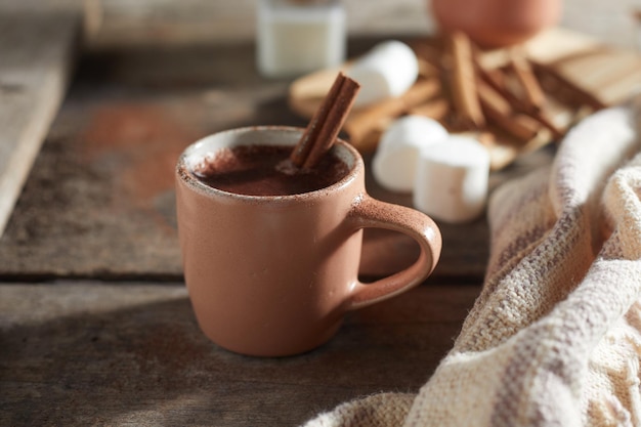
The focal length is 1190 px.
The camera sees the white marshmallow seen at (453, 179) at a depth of 24.3 in.
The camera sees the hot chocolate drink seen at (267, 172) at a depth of 20.7 in.
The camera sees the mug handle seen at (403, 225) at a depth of 19.2 in.
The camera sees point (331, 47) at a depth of 33.0 in.
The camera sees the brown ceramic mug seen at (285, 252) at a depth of 19.1 in.
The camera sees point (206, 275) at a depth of 19.7 in.
